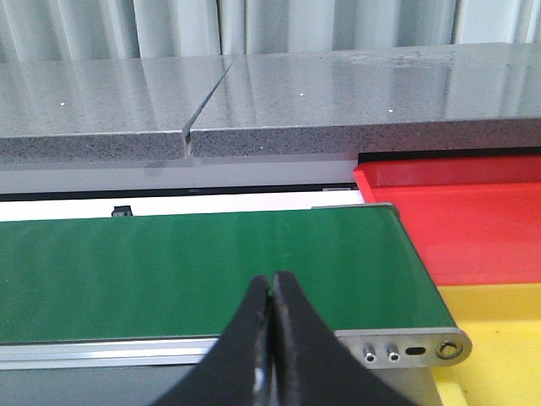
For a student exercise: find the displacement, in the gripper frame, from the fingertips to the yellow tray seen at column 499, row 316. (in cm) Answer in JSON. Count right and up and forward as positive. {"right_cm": 18.1, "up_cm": -14.1, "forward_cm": 18.5}
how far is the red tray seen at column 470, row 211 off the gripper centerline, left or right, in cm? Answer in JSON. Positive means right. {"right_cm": 23.4}
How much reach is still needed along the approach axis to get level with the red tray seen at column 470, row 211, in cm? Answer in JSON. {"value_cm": 36.3}
